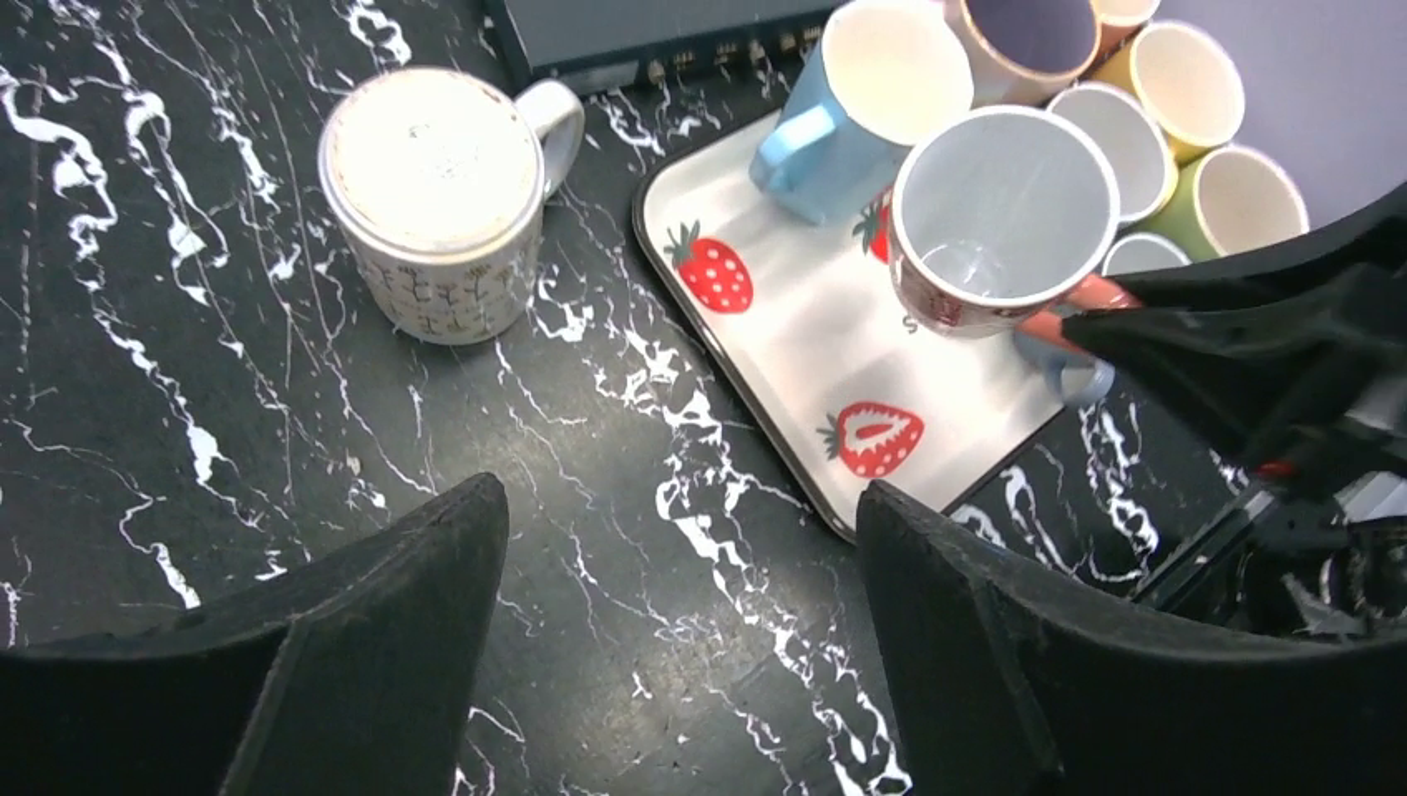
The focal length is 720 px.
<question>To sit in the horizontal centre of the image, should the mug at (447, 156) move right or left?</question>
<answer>Right.</answer>
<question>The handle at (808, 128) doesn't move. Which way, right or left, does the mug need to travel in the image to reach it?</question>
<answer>Right.</answer>
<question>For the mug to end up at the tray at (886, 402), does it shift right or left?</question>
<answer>Right.</answer>
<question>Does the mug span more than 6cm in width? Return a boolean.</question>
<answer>True</answer>
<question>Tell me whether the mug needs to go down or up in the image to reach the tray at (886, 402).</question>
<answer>Down.</answer>
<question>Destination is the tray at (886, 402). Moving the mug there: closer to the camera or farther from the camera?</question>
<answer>Farther.</answer>
